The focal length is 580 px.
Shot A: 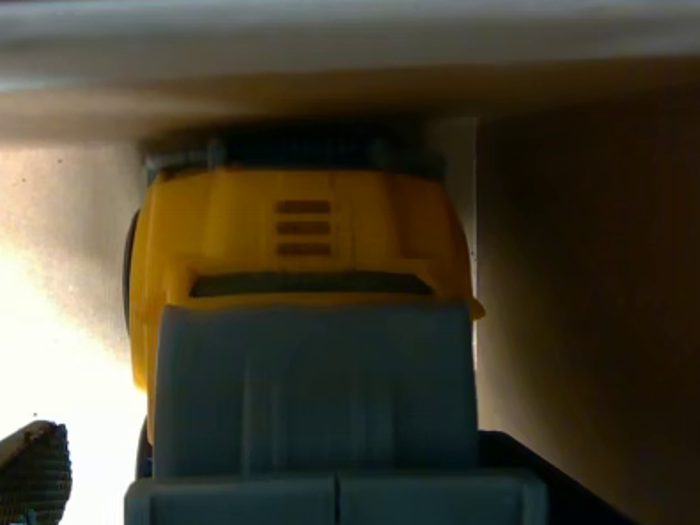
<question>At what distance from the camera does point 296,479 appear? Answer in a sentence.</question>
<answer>It's about 6 centimetres away.</answer>
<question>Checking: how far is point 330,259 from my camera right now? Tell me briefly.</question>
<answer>Close to 8 centimetres.</answer>
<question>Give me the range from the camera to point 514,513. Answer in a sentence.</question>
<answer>The depth is 7 centimetres.</answer>
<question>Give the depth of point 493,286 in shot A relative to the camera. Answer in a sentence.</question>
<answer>I'd say 14 centimetres.</answer>
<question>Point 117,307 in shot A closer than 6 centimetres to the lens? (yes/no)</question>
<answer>No</answer>
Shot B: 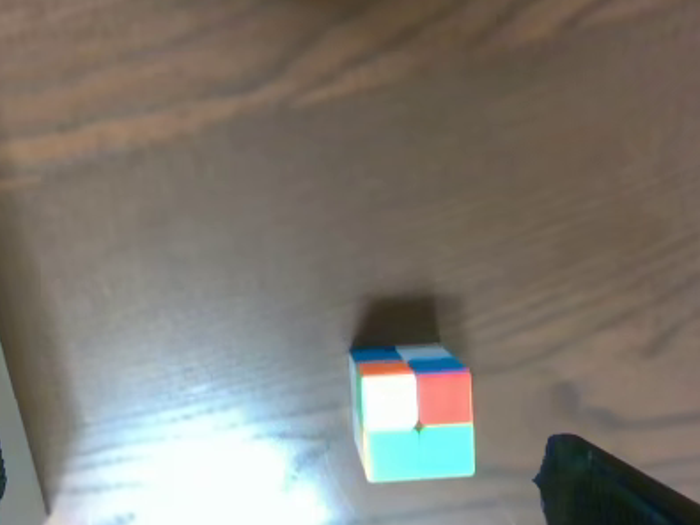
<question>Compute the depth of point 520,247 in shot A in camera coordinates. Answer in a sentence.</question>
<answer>The camera is 13 centimetres from point 520,247 in shot A.</answer>
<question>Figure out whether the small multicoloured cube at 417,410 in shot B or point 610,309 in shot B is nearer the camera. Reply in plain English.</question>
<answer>Going with the small multicoloured cube at 417,410 in shot B.</answer>
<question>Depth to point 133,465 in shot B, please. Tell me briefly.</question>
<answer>31 centimetres, roughly.</answer>
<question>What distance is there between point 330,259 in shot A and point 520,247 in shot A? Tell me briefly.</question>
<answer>roughly 6 centimetres</answer>
